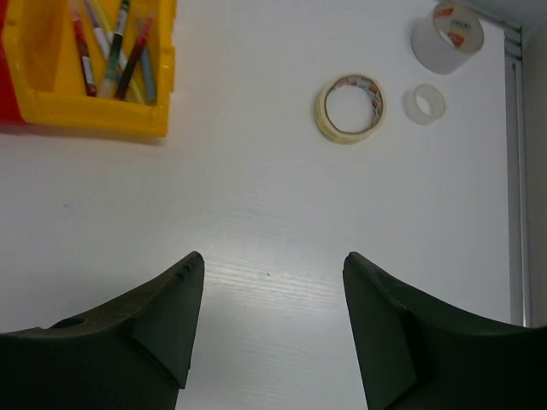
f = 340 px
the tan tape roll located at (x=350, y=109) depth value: 41.9 centimeters.
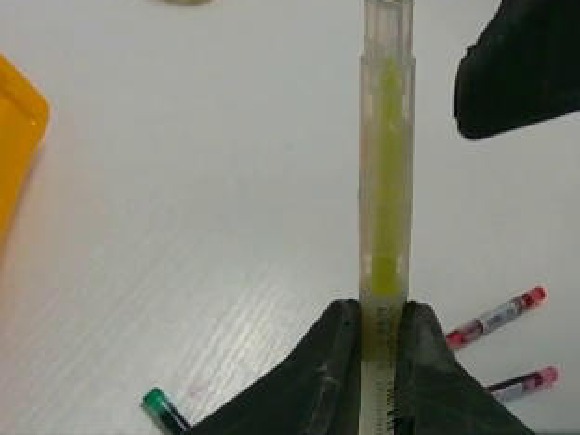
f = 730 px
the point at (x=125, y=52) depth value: 48.0 centimeters.
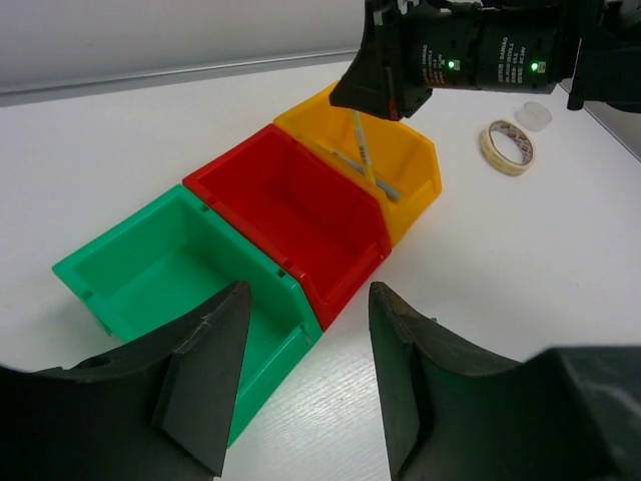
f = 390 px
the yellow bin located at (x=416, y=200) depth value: 42.8 centimeters.
